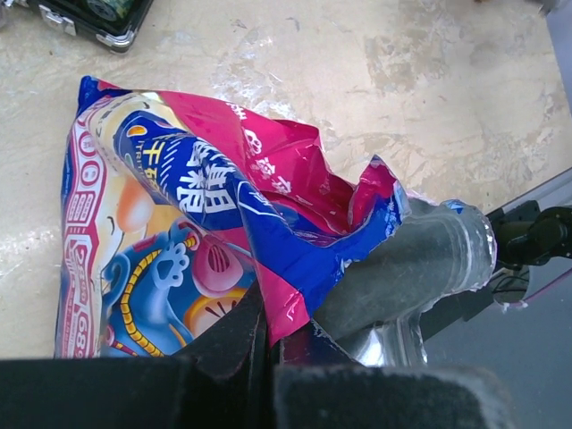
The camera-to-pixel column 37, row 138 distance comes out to 36.6 cm.
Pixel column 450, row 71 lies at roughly 56.0 cm from the camera.
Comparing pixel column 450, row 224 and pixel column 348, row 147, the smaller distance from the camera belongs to pixel column 450, row 224.
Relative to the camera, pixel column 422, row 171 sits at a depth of 53.4 cm.
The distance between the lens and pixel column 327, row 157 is 47.9 cm.
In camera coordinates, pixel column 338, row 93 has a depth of 48.9 cm.
